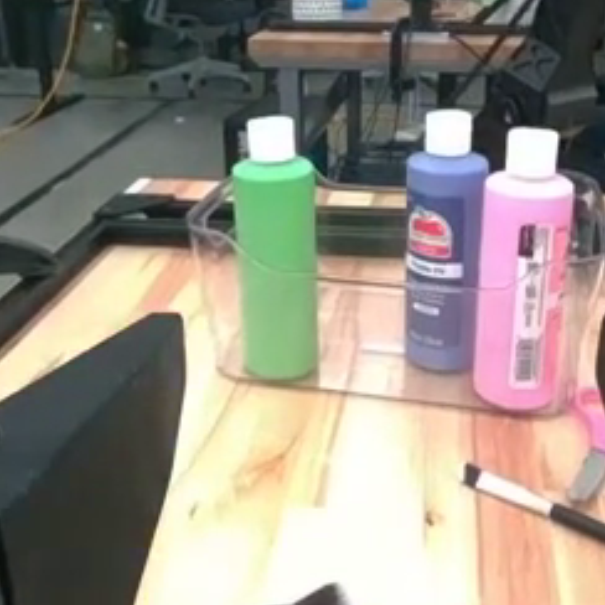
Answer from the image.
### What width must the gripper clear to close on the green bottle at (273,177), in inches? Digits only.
1.8

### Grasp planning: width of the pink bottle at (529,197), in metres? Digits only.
0.048

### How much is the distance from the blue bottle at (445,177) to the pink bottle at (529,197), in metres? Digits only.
0.053

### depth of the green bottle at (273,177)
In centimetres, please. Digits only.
46.3

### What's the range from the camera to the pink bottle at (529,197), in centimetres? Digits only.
43.5

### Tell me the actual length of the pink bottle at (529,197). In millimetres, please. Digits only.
165

